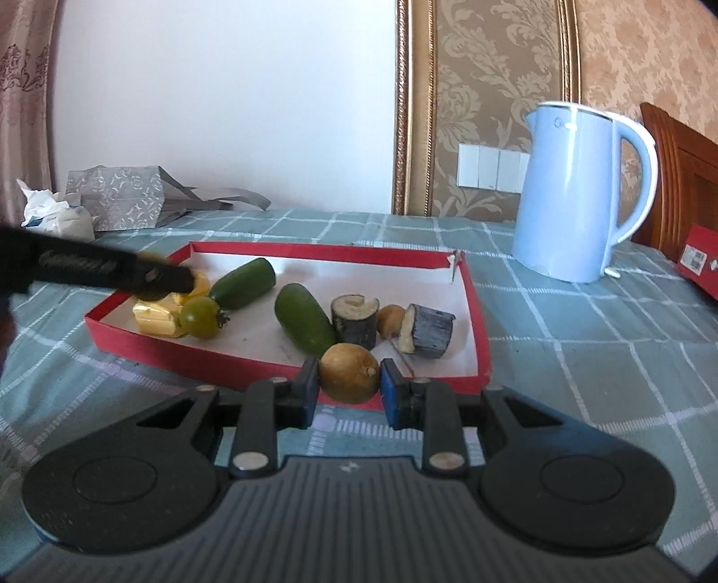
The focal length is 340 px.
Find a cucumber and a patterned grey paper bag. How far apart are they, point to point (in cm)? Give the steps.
Cucumber: pixel (300, 314), depth ≈ 24.7 cm
Patterned grey paper bag: pixel (123, 197), depth ≈ 53.0 cm
Difference across the image ≈ 44.5 cm
Depth difference = 53.0 - 24.7 = 28.3 cm
Total distance = √(difference across the image² + depth difference²) = √(44.5² + 28.3²) = 52.7 cm
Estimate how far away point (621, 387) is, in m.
0.193
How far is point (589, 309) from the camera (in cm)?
30.5
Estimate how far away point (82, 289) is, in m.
0.337
